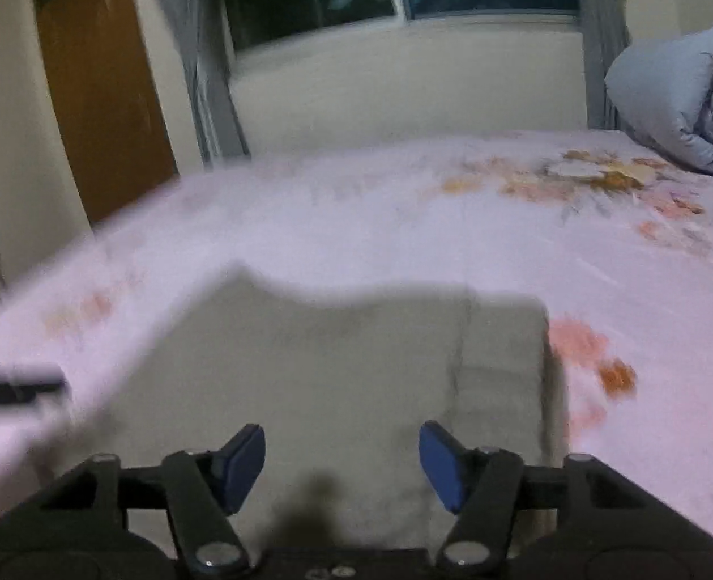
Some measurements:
Prompt: Say the depth of the surface at <506, 109>.
Response: 5 feet

Prompt: How far does the surface at <149, 254> lie from the point of view of this shot?
Response: 2 feet

Prompt: What's the range from the camera to the surface at <214, 152>?
Response: 6 feet

Prompt: The surface at <181, 145> is how far from the camera?
Response: 6 feet

Prompt: Camera distance of the surface at <80, 142>?
Response: 6 feet

Prompt: If you measured from the camera, would the surface at <598, 368> or the surface at <148, 478> be closer?
Response: The surface at <148, 478>

